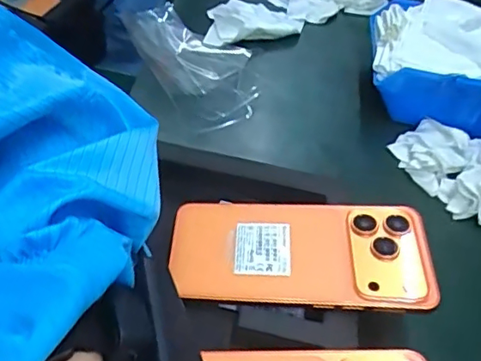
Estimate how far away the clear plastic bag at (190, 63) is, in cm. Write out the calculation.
Opposite edges: (166, 2), (243, 120)
Real size across the line of sight: about 14.5 cm
Size in pixels = sqrt((243 - 166)^2 + (120 - 2)^2) = 141 px
Focal length: about 540 px
Distance from the camera = focal length * real size / size in pixels = 540 * 14.5 / 141 = 55.5 cm
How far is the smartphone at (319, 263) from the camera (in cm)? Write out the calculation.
Opposite edges: (168, 257), (432, 261)
Real size across the line of sight: about 17.3 cm
Size in pixels = sqrt((432 - 168)^2 + (261 - 257)^2) = 264 px
Distance from the camera = focal length * real size / size in pixels = 540 * 17.3 / 264 = 35.4 cm
